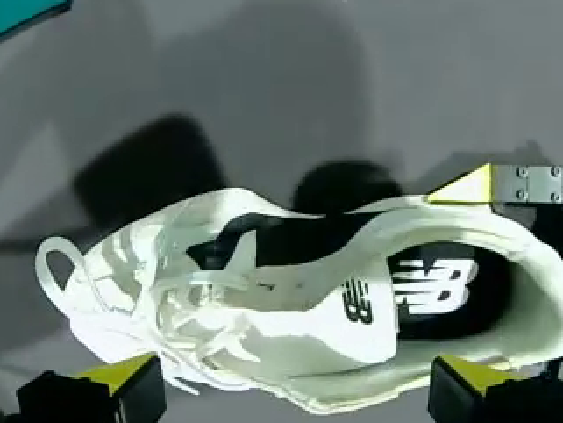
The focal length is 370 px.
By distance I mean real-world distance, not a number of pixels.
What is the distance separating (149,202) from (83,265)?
0.066 m

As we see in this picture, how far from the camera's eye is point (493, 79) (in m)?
0.211

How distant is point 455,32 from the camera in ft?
0.694

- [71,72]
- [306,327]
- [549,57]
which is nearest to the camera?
[306,327]

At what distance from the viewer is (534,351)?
0.119 meters

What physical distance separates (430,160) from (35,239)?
1.023 feet

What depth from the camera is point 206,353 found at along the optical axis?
0.171 meters

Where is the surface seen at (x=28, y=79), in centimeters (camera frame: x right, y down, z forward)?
(-22.3, -11.6, 25.5)

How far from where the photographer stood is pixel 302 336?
0.161m

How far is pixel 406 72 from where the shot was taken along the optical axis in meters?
0.219

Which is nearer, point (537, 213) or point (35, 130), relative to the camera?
point (537, 213)

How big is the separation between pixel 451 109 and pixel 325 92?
8.3cm

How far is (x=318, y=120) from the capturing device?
0.752 ft

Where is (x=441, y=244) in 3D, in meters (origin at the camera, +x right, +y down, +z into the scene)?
(0.084, 0.017, 0.184)

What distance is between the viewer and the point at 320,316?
15.7 cm

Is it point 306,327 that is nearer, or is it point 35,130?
point 306,327

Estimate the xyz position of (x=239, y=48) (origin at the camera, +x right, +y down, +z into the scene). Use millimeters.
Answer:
(-30, -109, 232)

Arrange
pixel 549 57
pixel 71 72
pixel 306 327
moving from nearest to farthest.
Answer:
1. pixel 306 327
2. pixel 549 57
3. pixel 71 72

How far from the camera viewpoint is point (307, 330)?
6.29 inches

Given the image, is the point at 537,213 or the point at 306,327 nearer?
the point at 306,327

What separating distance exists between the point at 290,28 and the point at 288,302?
0.573 ft

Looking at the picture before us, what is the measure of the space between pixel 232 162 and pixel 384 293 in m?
0.134

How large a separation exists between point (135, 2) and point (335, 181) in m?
0.205
